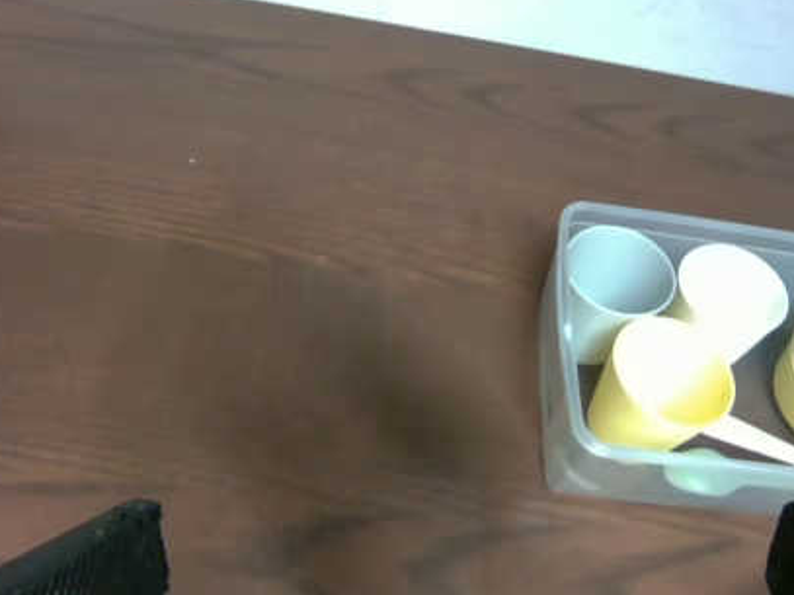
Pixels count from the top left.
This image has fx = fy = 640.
Q: Would you say the yellow cup at (656, 348) is less than 7.6 in from the gripper's fingertips? Reply YES or NO.
A: NO
